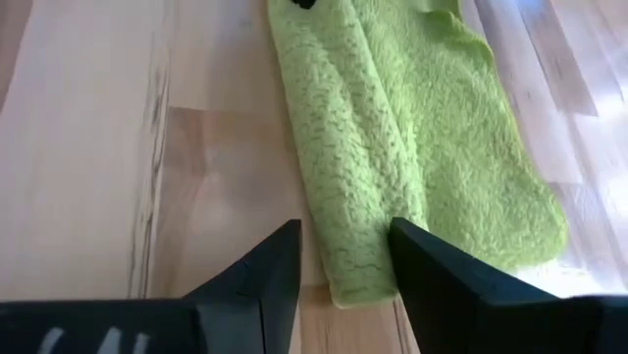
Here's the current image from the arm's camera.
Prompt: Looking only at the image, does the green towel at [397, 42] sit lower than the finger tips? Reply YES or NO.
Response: NO.

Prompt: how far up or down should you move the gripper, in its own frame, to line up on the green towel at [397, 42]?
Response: Up: 6.3 cm.

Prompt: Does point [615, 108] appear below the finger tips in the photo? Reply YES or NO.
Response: NO.

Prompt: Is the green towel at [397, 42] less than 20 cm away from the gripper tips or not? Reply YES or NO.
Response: YES.

